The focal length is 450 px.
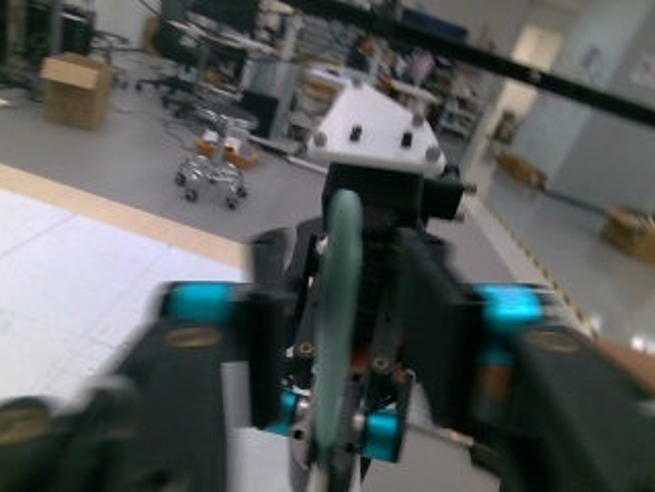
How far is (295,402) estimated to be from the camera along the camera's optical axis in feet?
0.52

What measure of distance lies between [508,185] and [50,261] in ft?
15.80

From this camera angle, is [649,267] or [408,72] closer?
[649,267]

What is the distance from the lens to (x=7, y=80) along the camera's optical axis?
2.84m

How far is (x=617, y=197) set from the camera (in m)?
4.19

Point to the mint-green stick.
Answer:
(338,308)

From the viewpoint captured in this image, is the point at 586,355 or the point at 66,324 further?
the point at 66,324

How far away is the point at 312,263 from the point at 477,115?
4.83 metres

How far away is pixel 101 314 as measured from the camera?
0.39 m

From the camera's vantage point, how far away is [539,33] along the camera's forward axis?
14.924 feet

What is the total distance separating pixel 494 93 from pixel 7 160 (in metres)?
4.17

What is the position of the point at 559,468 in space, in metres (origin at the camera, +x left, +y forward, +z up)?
(-0.028, 0.055, -0.027)

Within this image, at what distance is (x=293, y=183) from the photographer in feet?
10.20

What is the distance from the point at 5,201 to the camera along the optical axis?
501mm

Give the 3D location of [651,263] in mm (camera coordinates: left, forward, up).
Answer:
(-2748, 3921, -148)

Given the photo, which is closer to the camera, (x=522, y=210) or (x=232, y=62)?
(x=232, y=62)

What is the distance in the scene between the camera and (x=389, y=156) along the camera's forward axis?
17.7 centimetres

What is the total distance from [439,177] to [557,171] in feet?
15.48
